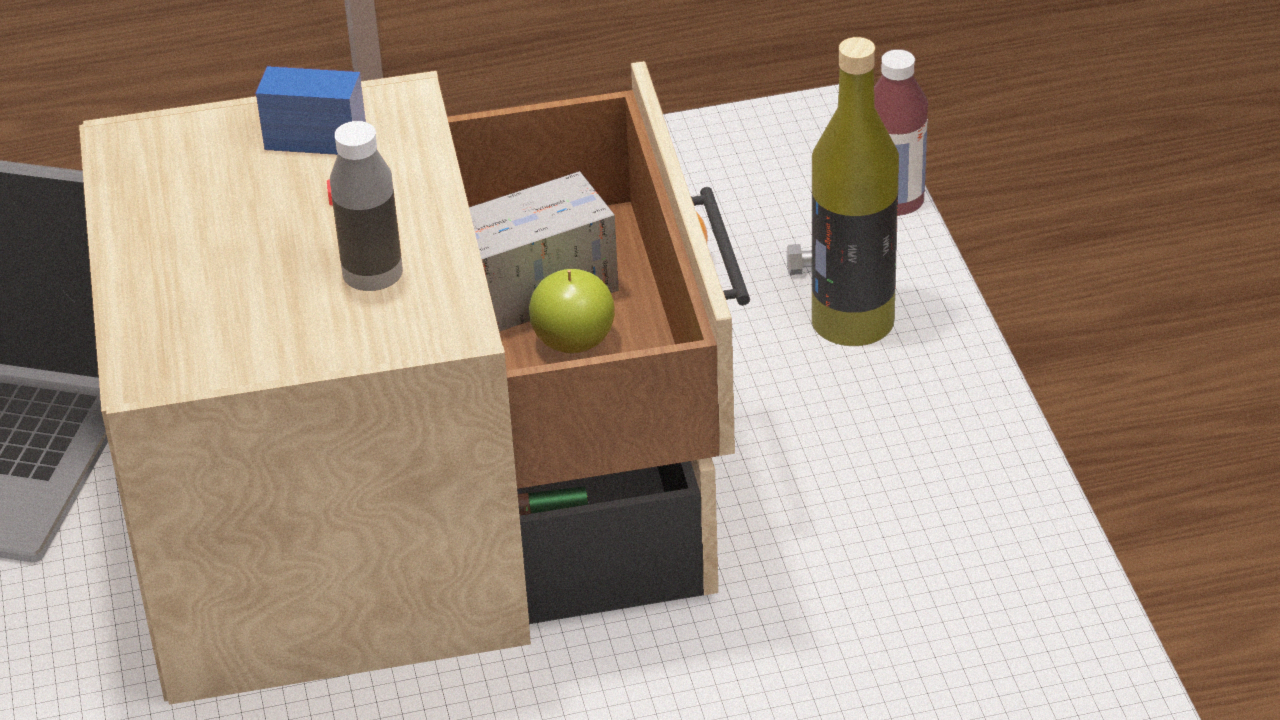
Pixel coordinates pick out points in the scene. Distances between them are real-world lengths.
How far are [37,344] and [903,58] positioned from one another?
0.830 metres

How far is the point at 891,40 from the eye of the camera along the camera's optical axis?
447.7 cm

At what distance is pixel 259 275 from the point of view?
2.213 m

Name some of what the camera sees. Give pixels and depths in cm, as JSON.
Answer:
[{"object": "box", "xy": [543, 241], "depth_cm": 234.5}, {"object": "bottle", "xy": [854, 211], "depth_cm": 250.1}]

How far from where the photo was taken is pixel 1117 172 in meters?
4.205

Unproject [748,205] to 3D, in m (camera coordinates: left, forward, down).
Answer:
(-0.104, 2.764, -0.148)

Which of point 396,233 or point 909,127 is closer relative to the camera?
point 396,233

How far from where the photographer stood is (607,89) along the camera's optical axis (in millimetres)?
4407

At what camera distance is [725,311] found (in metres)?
2.177

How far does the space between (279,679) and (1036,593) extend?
2.032 ft

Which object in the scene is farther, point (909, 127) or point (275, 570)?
point (909, 127)

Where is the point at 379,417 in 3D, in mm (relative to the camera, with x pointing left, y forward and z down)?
(194, 2152, 43)

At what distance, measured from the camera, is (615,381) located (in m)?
2.193

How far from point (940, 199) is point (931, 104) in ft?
0.763

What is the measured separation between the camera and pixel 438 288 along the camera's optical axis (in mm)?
2194

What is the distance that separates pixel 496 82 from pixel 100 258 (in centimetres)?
223.2

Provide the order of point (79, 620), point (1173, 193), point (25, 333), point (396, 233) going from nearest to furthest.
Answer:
1. point (396, 233)
2. point (79, 620)
3. point (25, 333)
4. point (1173, 193)

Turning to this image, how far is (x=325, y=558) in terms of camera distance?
7.331 feet
